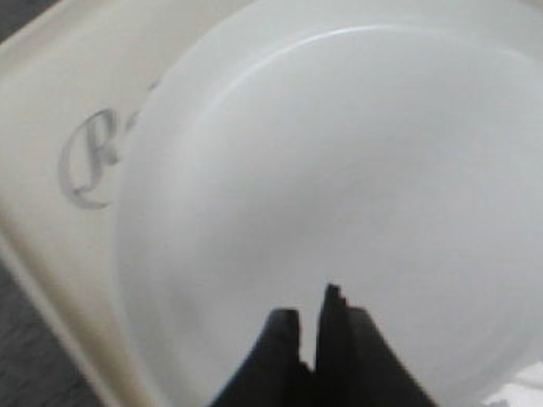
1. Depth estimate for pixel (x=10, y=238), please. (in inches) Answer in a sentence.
The range from the camera to pixel (x=10, y=238) is 10.6 in.
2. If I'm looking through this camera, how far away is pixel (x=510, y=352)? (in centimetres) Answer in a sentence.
The camera sees pixel (x=510, y=352) at a depth of 24.4 cm.
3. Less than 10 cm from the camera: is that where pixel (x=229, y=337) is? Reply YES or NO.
NO
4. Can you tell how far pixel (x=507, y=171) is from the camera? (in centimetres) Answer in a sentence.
From the lens, pixel (x=507, y=171) is about 25.4 cm away.
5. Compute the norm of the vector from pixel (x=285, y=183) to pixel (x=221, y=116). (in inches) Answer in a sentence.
As the crow flies, pixel (x=285, y=183) to pixel (x=221, y=116) is 1.3 in.
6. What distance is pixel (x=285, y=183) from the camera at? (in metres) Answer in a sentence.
The depth of pixel (x=285, y=183) is 0.264 m.
